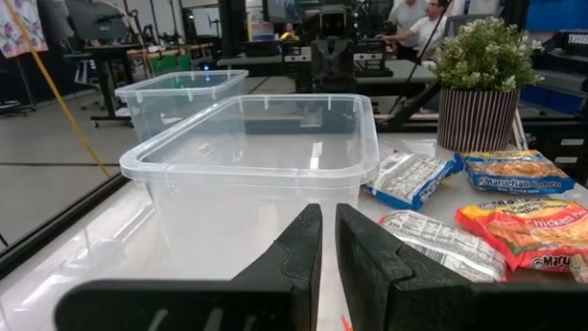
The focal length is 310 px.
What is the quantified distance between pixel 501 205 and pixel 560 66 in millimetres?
2814

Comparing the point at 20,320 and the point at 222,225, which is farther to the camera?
the point at 20,320

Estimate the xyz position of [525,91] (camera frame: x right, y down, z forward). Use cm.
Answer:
(206.4, -66.0, 271.4)

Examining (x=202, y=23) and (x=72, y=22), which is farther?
(x=202, y=23)

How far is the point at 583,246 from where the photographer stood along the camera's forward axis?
271 millimetres

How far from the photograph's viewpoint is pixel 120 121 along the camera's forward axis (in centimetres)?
432.6

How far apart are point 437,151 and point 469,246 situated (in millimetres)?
345

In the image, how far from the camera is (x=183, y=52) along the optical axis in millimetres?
5108

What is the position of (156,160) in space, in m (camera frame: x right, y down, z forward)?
(-0.107, -0.004, 0.244)

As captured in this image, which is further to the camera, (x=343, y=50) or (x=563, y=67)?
(x=563, y=67)

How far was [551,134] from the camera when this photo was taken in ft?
2.24

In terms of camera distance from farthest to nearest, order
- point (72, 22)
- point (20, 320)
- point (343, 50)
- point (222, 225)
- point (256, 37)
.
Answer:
point (72, 22) → point (256, 37) → point (343, 50) → point (20, 320) → point (222, 225)

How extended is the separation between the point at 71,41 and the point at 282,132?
187.06 inches

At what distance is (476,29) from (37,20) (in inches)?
268.64

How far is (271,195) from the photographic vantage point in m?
0.20

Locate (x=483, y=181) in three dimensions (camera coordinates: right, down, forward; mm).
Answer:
(267, 23, 428)

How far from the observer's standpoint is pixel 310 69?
0.55 metres

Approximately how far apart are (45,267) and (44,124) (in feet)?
17.13

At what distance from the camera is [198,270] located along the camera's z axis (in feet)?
0.83

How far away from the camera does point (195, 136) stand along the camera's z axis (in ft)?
1.01

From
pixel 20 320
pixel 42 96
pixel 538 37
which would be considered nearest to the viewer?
pixel 20 320

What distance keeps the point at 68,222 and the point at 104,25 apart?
4.46 metres

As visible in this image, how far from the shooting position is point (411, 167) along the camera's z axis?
1.510ft
